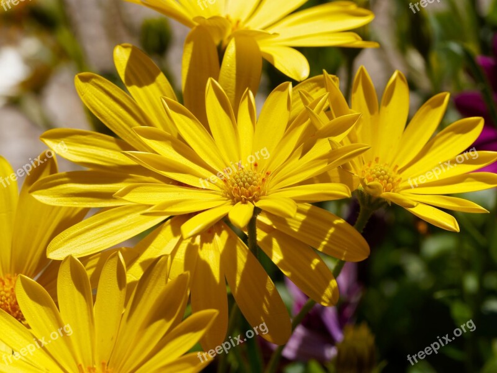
nearer the camera, the purple flower located at (323, 319) or the yellow flower located at (217, 236): The yellow flower.
the yellow petal located at (38, 223) depth estimate: 17.7 cm.
depth to pixel (128, 283): 15.9 cm.
pixel (243, 128) range from camera: 17.0 cm.
pixel (278, 236) to the yellow petal located at (38, 223) dist: 4.9 cm.
pixel (278, 236) depth (from camera): 16.3 cm.
